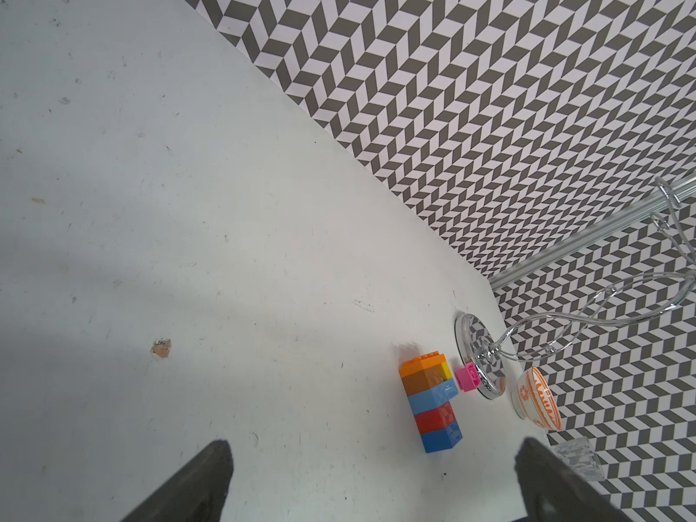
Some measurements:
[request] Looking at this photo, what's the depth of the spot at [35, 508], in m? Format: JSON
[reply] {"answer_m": 0.115}
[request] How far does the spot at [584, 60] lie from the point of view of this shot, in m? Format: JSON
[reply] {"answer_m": 0.463}
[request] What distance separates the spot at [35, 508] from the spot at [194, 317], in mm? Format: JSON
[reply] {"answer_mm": 100}
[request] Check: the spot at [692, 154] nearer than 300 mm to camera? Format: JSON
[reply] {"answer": false}
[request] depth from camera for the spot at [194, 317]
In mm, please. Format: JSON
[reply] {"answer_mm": 195}
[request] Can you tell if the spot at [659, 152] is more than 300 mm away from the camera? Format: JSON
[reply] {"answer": true}
